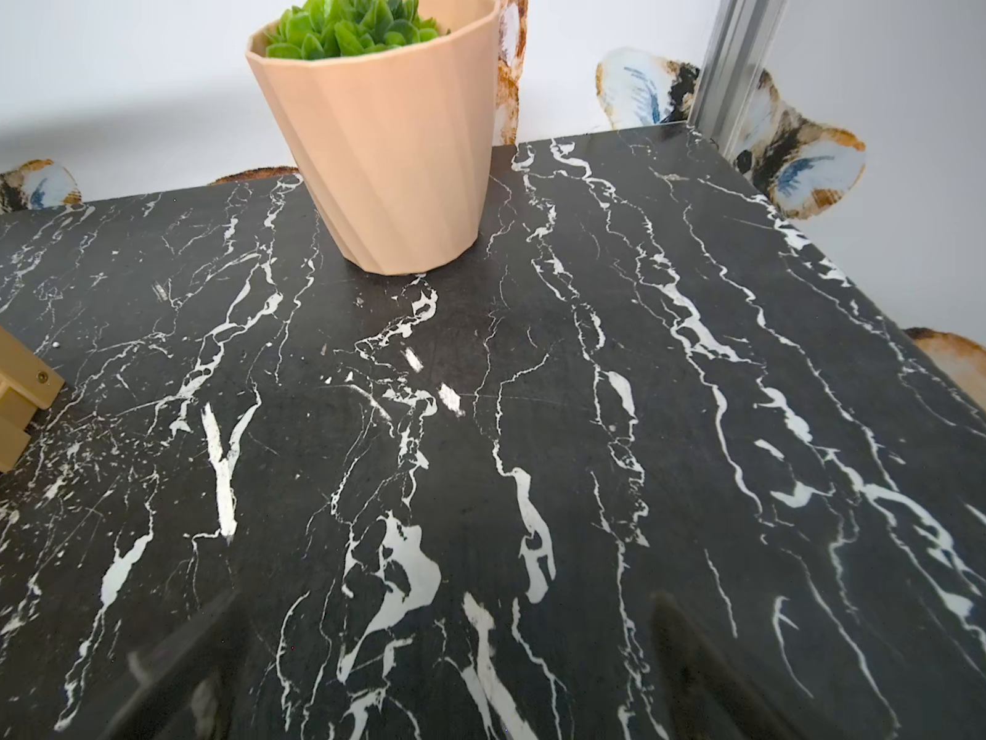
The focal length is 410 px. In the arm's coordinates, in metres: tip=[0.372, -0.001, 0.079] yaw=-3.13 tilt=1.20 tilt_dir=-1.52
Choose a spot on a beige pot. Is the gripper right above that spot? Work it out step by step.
Beige pot: pixel (384, 119)
Spot straight below the gripper: (472, 668)
Offset right in the picture ≈ -0.031 m
Offset up in the picture ≈ 0.189 m
Picture right, in the arm's axes = (cos(yaw), sin(yaw)) = (cos(-3.13), sin(-3.13)) = (-1.000, -0.012)
Picture up, in the arm's axes = (-sin(yaw), cos(yaw)) = (0.012, -1.000)
Move = offset right × picture right + offset up × picture up = -0.031 × (-1.000, -0.012) + 0.189 × (0.012, -1.000) = (0.033, -0.189) m
Goal = tip + move = (0.372, -0.001) + (0.033, -0.189) = (0.405, -0.190) m
Distance to move = √(0.033² + (-0.189)²) = 0.192 m
Lined up (within 0.02 m)? 0.192 ≥ 0.02, so no
